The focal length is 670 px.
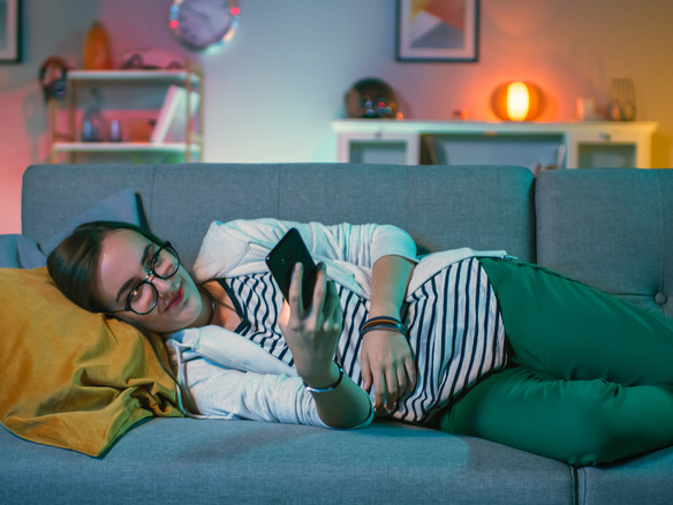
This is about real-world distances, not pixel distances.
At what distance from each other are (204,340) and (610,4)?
3653 millimetres

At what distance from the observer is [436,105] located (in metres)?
4.04

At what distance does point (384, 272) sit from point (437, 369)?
0.22 meters

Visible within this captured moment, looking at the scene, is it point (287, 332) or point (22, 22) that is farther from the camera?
point (22, 22)

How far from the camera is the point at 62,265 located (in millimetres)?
1267

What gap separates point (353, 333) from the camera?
48.7 inches

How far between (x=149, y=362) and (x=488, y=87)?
3292mm

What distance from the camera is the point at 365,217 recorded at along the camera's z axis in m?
1.58

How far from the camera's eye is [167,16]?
408 cm

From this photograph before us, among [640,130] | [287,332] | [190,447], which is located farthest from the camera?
[640,130]

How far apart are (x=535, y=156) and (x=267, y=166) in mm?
2650

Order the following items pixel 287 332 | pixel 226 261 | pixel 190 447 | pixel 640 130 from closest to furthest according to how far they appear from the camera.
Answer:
pixel 287 332 < pixel 190 447 < pixel 226 261 < pixel 640 130

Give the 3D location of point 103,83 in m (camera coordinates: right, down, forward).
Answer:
(-1.44, -1.04, 4.12)

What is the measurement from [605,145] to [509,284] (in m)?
3.04

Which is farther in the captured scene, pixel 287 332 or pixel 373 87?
pixel 373 87

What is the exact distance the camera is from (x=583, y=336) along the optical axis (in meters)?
1.16

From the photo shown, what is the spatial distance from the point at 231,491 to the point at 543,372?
585 mm

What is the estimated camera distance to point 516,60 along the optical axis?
3983 mm

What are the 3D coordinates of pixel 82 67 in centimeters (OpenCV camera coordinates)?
(-155, -113, 409)

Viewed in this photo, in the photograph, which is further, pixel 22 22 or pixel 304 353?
pixel 22 22

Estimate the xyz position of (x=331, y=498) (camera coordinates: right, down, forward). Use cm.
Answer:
(-1, 36, 97)

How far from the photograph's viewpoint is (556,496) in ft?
3.08

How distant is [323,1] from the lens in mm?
4049
